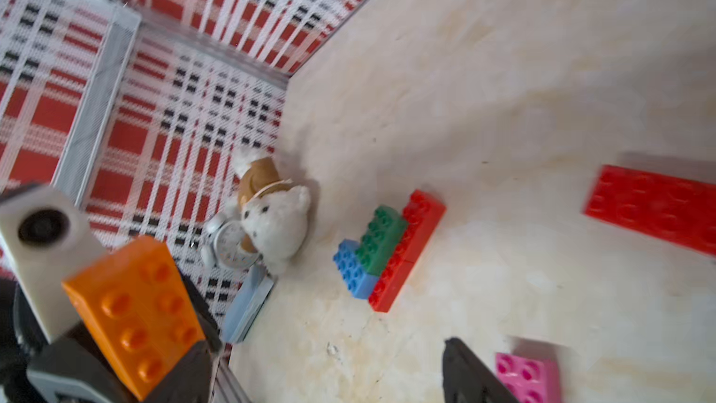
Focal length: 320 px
- how far forward must the claw go to be level with the loose red brick at pixel (675, 210)
Report lengths in cm. Number only.
= 7.9
- From the wrist camera, does the loose red brick at pixel (675, 210) show up left or right of the gripper?
= right
- How far are the gripper fingertips from the orange brick at pixel (136, 296) in cm? Number only.
= 7.3
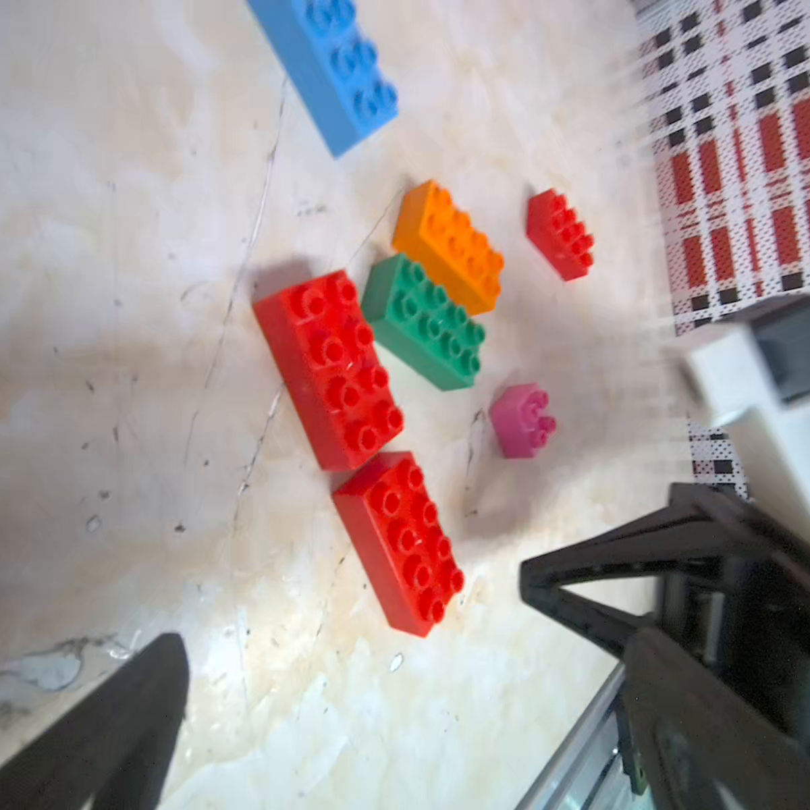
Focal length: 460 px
- how far forward must the claw go to be level with the pink square brick at pixel (523, 421)
Report lengths in cm. Number only.
= 16.2
- From the wrist camera, does the pink square brick at pixel (523, 421) show up left or right of the gripper?
= right
